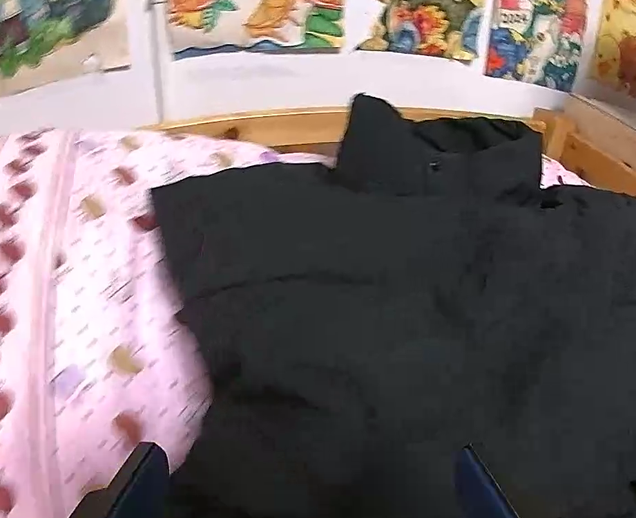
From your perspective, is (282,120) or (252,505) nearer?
(252,505)

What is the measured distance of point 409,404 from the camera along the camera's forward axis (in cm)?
20.4

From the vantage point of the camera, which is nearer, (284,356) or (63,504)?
(63,504)

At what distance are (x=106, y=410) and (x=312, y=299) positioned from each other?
0.14 meters

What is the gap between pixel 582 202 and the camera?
1.307 ft

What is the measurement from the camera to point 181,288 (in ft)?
0.76

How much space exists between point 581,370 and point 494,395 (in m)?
0.06

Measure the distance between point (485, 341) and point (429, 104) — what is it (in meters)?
0.60

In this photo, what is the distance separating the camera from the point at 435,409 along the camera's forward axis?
201 mm

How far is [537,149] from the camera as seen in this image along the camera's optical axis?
41.0cm

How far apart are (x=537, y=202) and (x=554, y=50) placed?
0.55 metres

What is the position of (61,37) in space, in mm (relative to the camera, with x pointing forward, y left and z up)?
(475, 359, 339)

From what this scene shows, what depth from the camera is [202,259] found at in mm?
249

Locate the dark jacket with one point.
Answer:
[457, 303]

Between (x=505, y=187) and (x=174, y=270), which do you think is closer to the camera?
(x=174, y=270)

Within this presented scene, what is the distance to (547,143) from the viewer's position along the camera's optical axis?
734mm

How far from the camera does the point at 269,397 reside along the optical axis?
20.4 centimetres

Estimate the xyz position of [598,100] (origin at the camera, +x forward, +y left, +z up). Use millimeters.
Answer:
(800, -650, 406)
